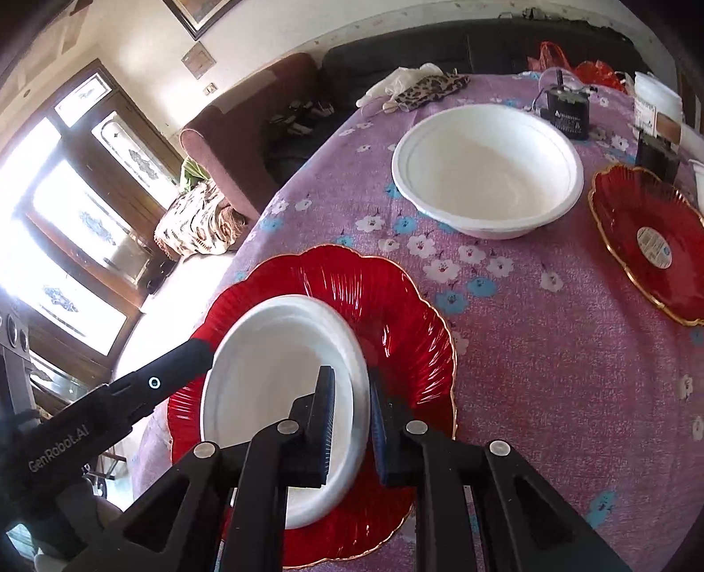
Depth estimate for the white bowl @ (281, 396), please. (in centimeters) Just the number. 15.7
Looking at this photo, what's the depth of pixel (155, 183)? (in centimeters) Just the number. 230.1
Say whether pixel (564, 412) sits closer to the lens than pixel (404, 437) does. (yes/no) no
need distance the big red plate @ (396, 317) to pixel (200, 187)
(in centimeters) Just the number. 247.6
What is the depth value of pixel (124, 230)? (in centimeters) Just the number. 209.5
